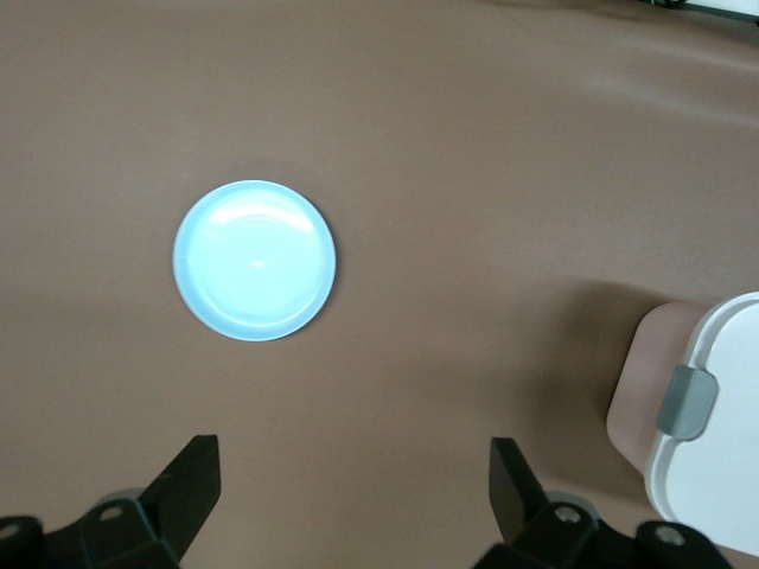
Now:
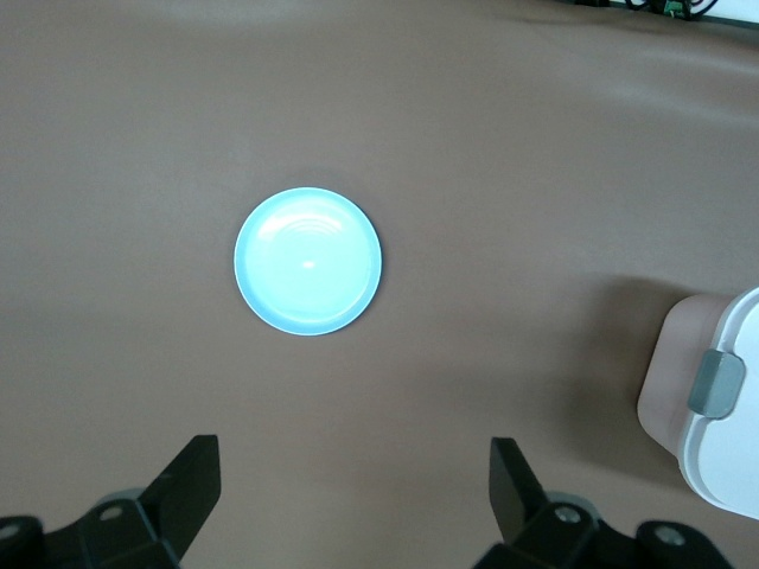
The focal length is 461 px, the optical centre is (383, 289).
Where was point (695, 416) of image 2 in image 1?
[664, 437]
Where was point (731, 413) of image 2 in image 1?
[701, 434]
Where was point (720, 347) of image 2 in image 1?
[692, 363]
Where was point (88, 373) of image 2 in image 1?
[13, 379]
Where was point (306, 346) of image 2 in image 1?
[254, 352]
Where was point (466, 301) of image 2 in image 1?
[427, 305]
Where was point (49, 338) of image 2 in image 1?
out of view
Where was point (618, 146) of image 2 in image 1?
[592, 141]
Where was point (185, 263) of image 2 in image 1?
[122, 260]
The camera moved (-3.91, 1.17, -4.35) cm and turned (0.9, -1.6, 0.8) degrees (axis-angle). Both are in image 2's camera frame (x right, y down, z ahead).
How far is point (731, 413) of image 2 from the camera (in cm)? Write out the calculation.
Same point in image 1: (701, 434)
Lens distortion: small
Corrected for the turn = (701, 434) rotated by (-0.9, 1.6, -0.8) degrees = (724, 440)
Parallax in y = 440 − 413 = 27 px
Pixels from centre = 440 − 289 = 151 px
Depth = (focal length × move down − pixels from centre × move ahead) ÷ parallax = (461 × 1.17 − 151 × (-4.35)) ÷ 27 = (539.37 − (-656.85)) ÷ 27 = 1196.22 ÷ 27 = 44.3 cm
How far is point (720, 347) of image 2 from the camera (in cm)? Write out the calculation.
Same point in image 1: (692, 363)
Lens distortion: small
Corrected for the turn = (692, 363) rotated by (-0.9, 1.6, -0.8) degrees = (713, 367)
Parallax in y = 367 − 347 = 20 px
Pixels from centre = 367 − 289 = 78 px
Depth = (focal length × move down − pixels from centre × move ahead) ÷ parallax = (461 × 1.17 − 78 × (-4.35)) ÷ 20 = (539.37 − (-339.3)) ÷ 20 = 878.67 ÷ 20 = 43.9 cm
